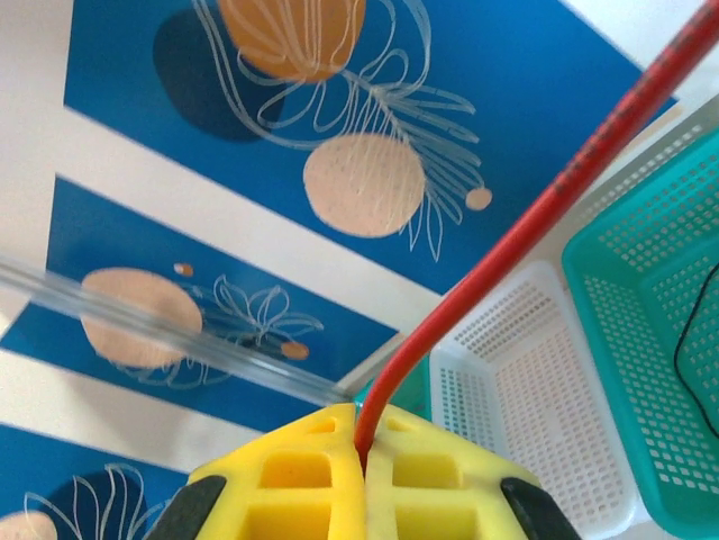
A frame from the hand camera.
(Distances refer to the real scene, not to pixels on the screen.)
<question>Straight-line distance, the point at <495, 173> to the point at <466, 357>? A rough figure will do.</question>
<answer>0.32 m</answer>
<question>The point at <351, 450> or the point at <686, 161>, farther from camera?</question>
<answer>the point at <686, 161></answer>
<question>Given the point at <267, 478> and the point at <495, 173>, return the one farther from the camera.</question>
<answer>the point at <495, 173></answer>
